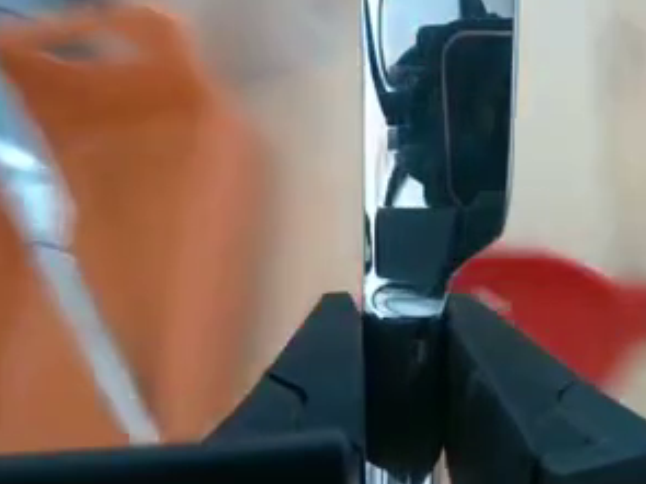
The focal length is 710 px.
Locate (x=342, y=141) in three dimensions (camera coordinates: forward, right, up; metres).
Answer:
(0.314, 0.009, 0.045)

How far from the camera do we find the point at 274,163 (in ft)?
1.066

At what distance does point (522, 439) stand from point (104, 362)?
27.3 centimetres

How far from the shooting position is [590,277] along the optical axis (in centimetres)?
23.6

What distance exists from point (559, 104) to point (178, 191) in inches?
6.97

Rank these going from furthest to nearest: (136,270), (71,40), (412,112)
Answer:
(136,270)
(71,40)
(412,112)

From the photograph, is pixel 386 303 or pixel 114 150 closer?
pixel 386 303

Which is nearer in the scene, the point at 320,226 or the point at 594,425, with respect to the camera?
the point at 594,425

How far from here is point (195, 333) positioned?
0.256 metres

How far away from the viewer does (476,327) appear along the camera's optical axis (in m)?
0.090

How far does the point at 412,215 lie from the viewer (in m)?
0.092

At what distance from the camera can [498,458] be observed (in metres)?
0.066

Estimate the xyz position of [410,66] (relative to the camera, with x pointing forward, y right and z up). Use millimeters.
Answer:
(90, 11, 23)

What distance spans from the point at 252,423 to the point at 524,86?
0.248 metres

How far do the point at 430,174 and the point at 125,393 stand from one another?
9.71 inches

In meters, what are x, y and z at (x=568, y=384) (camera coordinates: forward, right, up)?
(0.075, 0.026, -0.015)

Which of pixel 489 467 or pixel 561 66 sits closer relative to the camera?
pixel 489 467

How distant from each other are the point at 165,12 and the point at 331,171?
0.314ft

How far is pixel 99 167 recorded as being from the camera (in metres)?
0.359

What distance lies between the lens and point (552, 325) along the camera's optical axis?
244mm

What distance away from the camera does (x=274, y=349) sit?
30.0cm

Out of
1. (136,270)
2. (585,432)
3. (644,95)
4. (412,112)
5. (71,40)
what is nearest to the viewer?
(585,432)

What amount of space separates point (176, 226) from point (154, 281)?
2.7 centimetres
